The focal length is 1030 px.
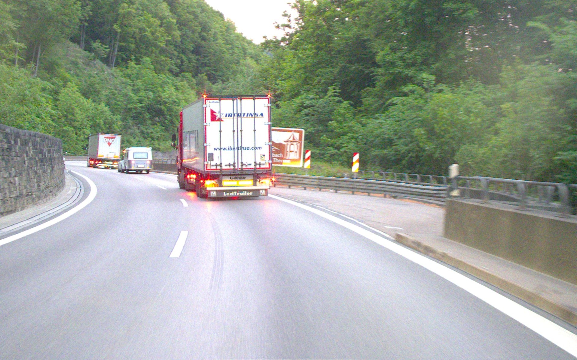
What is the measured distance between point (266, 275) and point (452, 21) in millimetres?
57273

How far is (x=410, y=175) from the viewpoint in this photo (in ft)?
200

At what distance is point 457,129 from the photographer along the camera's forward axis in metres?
54.6

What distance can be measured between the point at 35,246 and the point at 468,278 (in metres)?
8.80

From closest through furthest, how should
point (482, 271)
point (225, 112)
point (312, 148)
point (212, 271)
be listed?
point (482, 271), point (212, 271), point (225, 112), point (312, 148)

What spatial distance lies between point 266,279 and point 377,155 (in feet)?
177

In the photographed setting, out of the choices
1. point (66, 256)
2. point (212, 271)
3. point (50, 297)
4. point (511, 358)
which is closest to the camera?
point (511, 358)

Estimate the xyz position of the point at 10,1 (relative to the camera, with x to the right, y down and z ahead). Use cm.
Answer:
(-1941, -1224, 7228)

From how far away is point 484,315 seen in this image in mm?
10088

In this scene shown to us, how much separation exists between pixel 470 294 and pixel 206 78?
87.2ft

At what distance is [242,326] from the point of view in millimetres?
9553

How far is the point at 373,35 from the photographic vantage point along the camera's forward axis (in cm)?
7706

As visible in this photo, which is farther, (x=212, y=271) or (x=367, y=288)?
(x=212, y=271)

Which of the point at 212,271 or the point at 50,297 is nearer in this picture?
the point at 50,297

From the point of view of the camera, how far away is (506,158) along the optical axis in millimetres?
47223

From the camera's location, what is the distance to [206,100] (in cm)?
4077

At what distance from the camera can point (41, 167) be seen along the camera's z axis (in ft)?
112

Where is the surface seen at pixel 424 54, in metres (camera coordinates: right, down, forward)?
(9.19, -8.11, 68.72)

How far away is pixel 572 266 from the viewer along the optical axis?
11.7 meters

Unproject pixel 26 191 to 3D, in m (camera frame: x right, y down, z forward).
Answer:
(-7.64, 0.43, 30.24)

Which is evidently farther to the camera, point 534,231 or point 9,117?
point 9,117

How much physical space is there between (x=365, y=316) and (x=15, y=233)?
47.4 ft

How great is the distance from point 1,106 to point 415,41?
140 ft
